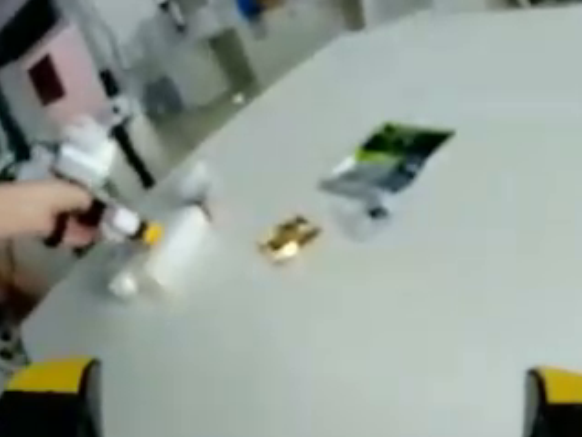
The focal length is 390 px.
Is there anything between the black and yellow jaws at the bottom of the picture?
No, nothing is being held
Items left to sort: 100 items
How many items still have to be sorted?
100 items
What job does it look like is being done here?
Probably picking up or sorting small items on a table
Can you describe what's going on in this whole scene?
A blurry view looks across a pale tabletop with a small shiny gold item, a green and grey packet and some whitish objects on it. On the left, a person's hand holds a device with a yellow-orange tip near the white items. The background is a cluttered room, and two black and yellow gripper tips show at the bottom corners.
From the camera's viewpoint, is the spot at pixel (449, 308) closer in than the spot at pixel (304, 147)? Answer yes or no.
Yes.
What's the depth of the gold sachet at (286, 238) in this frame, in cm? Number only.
42.7
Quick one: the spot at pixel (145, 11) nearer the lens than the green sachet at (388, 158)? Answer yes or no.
No.
